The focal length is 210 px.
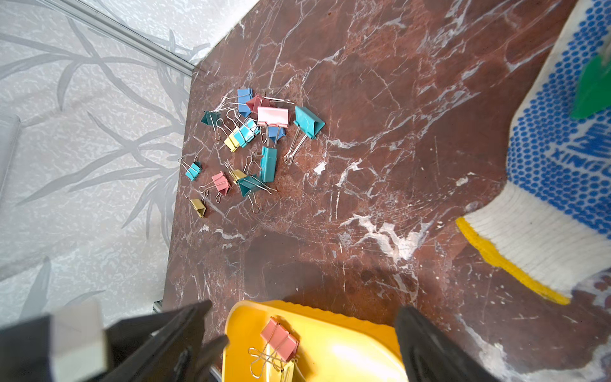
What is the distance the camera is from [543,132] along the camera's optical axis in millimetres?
152

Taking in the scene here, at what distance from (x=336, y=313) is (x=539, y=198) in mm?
206

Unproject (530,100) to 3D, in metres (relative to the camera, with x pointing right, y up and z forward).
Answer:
(0.173, 0.064, 0.160)

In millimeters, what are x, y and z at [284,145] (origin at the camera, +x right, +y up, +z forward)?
(-22, 72, 351)

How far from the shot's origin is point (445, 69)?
0.207 meters

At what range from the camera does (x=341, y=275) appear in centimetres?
25.3

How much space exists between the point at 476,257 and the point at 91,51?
0.904 meters

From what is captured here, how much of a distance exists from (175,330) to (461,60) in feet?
0.923

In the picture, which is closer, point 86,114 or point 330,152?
point 330,152

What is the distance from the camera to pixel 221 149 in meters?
0.498

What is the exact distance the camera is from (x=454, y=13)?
0.208 m

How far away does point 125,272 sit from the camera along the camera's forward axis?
0.622m

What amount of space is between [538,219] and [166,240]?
2.686ft

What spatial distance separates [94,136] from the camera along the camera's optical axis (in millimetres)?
580

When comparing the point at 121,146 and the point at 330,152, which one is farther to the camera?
the point at 121,146

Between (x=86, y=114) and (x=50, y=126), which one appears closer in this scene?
(x=50, y=126)

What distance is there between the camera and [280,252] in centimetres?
32.7
